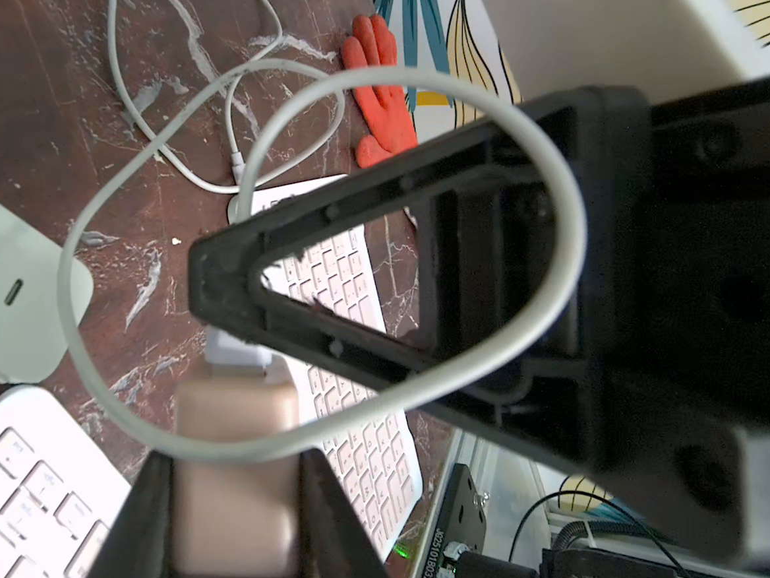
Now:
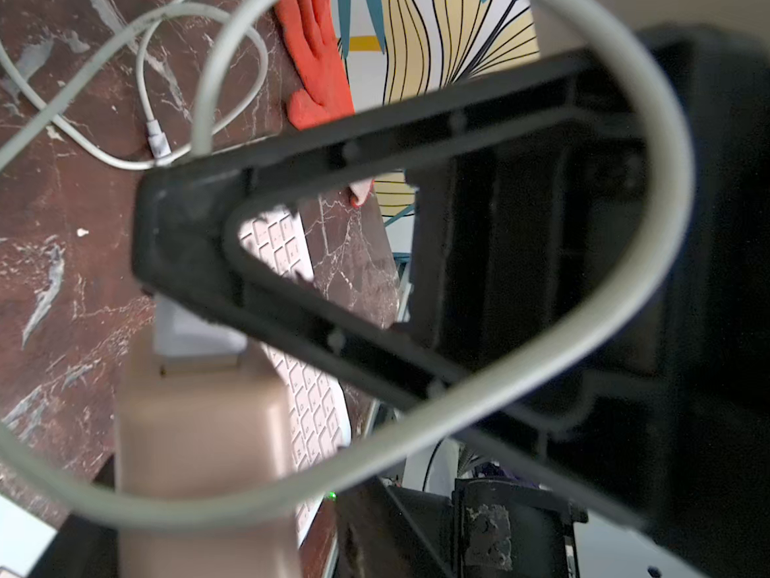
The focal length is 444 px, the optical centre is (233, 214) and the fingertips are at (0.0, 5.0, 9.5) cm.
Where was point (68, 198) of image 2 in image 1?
[166, 212]
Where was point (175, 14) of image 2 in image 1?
[256, 69]
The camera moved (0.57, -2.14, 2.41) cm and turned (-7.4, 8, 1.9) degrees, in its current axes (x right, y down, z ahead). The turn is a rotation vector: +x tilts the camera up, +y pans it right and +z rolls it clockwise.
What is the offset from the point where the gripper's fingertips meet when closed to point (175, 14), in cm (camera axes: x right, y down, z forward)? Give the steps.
In image 1: (256, 69)
Lens distortion: small, but non-square pixels can throw off triangulation
Depth: about 24.9 cm
Right of the camera: about -3.2 cm
Down from the camera: about -10.5 cm
From the fingertips = (right, down, depth) - fingertips = (-3.2, -10.5, 24.9) - (0.0, 5.0, 9.5) = (-3.2, -15.5, 15.4) cm
Between the fingers? no
